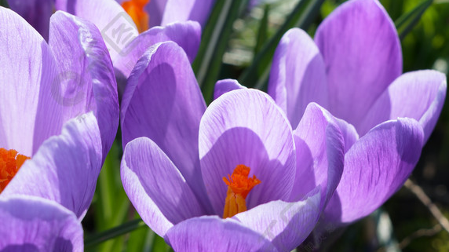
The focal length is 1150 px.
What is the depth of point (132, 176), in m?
0.228
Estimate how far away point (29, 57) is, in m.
0.241
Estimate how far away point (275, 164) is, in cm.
24.0
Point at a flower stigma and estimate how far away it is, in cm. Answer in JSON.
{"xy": [1, 167], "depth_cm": 23.7}
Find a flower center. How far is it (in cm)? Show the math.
Location: (238, 190)
Edge pixels: (229, 216), (245, 166)
Apparent size = √((245 − 229)² + (216 − 166)²) = 52 px
Physical size ≈ 1.1 cm
Distance = focal length × physical size / apparent size = 1150 × 1.1 / 52 = 24.3 cm
